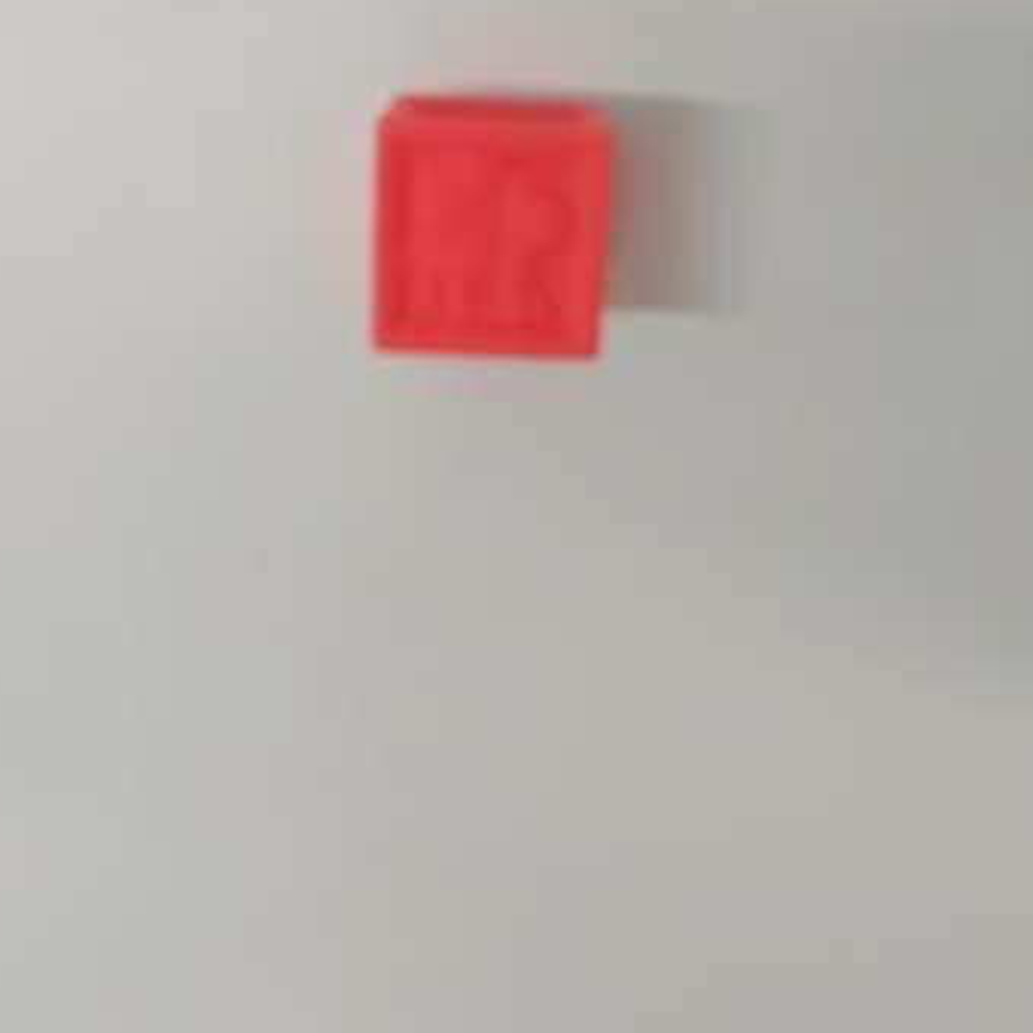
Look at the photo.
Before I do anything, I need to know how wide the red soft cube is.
0.052 meters

